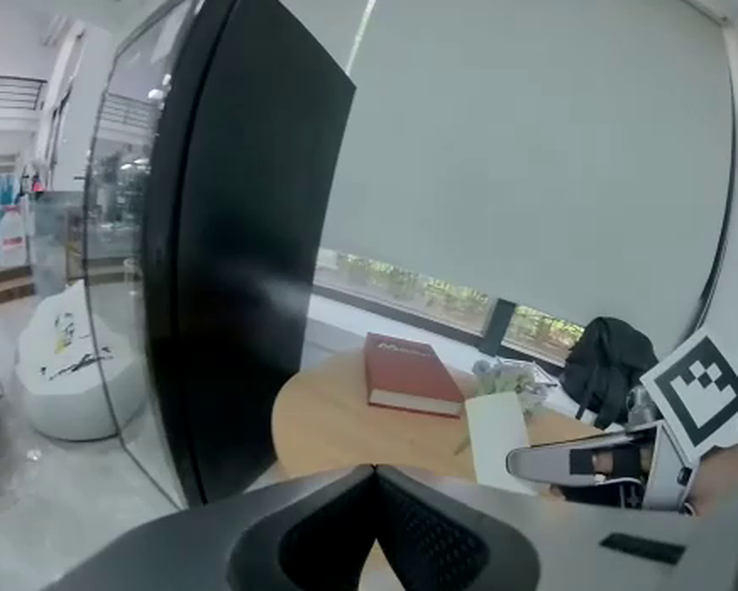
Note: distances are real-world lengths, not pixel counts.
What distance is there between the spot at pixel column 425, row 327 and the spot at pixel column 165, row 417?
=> Around 95.1 cm, point to point.
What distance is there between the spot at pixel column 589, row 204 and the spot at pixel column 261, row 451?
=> Around 133.7 cm, point to point.
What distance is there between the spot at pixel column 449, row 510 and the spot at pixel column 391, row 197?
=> Around 98.4 cm, point to point.
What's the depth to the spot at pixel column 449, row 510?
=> About 5.6 cm.
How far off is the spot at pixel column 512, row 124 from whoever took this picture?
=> That's 79.1 cm.
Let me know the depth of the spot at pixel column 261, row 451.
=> Somewhere near 57.3 cm.
